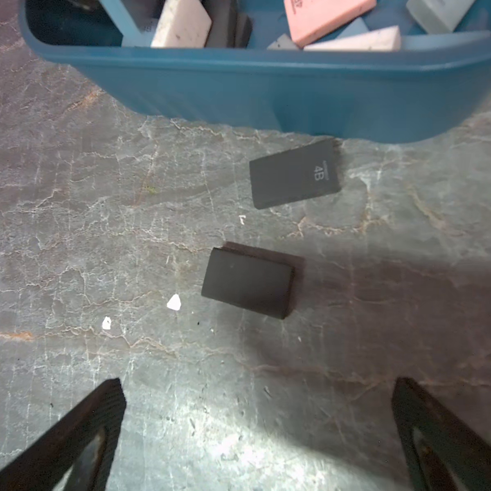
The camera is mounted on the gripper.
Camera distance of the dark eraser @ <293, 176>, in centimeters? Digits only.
14.1
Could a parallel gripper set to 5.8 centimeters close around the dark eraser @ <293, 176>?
Yes.
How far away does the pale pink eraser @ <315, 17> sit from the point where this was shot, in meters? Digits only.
0.149
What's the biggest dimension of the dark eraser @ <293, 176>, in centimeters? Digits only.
4.4
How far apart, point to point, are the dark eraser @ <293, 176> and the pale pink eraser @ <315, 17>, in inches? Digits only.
3.3
